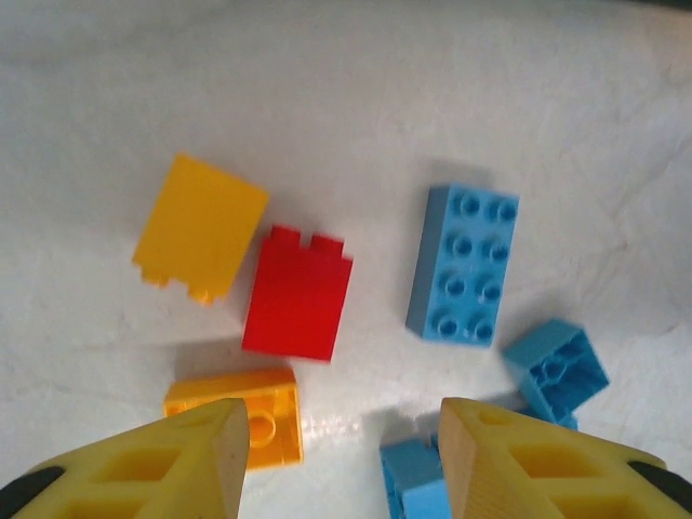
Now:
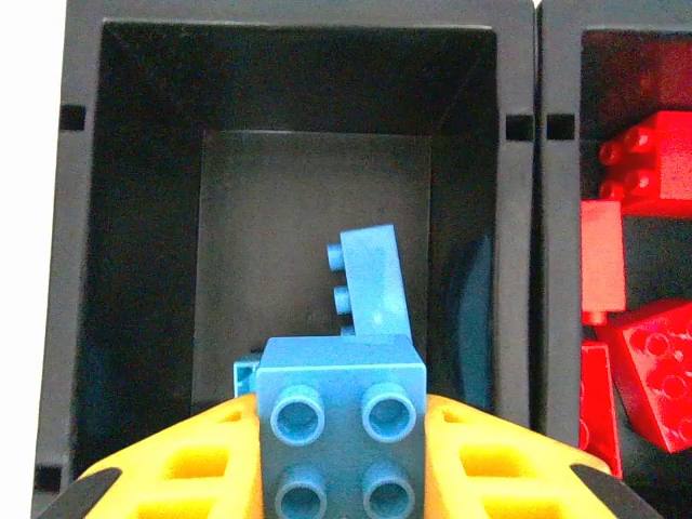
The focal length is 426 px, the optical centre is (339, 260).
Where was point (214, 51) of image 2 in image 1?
out of view
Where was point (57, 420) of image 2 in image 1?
out of view
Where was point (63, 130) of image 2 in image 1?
out of view
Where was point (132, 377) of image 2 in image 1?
out of view
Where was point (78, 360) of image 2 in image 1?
out of view
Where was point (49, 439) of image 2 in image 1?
out of view
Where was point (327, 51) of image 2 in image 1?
out of view
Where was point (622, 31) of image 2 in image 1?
out of view
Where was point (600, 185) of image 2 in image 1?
out of view
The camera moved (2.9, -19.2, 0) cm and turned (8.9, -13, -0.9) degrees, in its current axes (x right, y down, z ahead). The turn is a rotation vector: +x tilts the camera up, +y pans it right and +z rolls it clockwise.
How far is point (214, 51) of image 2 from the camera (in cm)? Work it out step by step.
In image 1: out of view, so can't triangulate
Depth by eye ≈ 12.1 cm
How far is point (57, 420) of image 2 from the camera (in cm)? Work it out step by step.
In image 1: out of view, so can't triangulate
Depth by eye ≈ 10.3 cm
